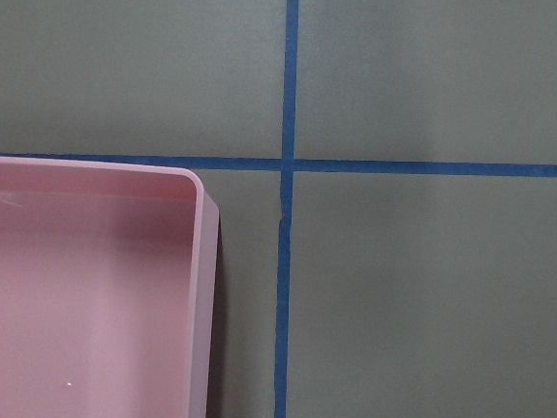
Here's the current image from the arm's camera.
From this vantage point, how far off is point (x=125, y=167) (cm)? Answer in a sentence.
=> Point (x=125, y=167) lies at roughly 27.4 centimetres from the camera.
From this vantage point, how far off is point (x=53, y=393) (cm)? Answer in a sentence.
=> The camera is separated from point (x=53, y=393) by 36.4 centimetres.
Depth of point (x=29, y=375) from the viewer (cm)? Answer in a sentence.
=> Point (x=29, y=375) is at a depth of 36.6 centimetres.
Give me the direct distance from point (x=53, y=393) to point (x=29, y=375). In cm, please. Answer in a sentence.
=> Between point (x=53, y=393) and point (x=29, y=375), the distance is 2.5 centimetres.
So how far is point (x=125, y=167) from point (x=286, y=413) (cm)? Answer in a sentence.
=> As the crow flies, point (x=125, y=167) to point (x=286, y=413) is 22.9 centimetres.
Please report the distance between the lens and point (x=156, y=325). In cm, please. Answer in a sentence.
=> From the look of it, point (x=156, y=325) is 36.4 centimetres from the camera.
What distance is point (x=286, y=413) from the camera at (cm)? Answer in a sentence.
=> From the look of it, point (x=286, y=413) is 35.7 centimetres from the camera.
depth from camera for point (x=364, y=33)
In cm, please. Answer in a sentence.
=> Point (x=364, y=33) has a depth from the camera of 37.4 centimetres.
